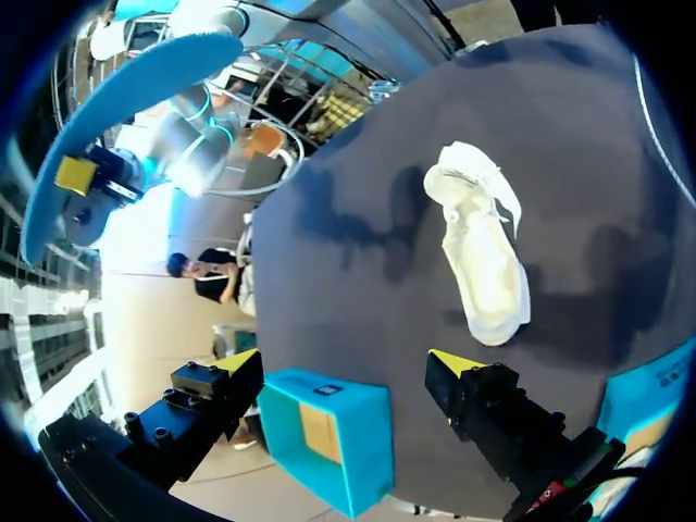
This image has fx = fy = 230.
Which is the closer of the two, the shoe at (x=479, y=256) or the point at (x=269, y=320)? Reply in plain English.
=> The nearer one is the shoe at (x=479, y=256).
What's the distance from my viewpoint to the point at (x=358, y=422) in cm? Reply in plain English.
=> Roughly 33.5 cm.
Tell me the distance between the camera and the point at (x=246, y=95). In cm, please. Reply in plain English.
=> 167.9 cm.
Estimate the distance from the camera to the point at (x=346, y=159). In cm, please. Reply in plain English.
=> 53.8 cm from the camera.
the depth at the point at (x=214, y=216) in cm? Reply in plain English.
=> Roughly 188.1 cm from the viewpoint.
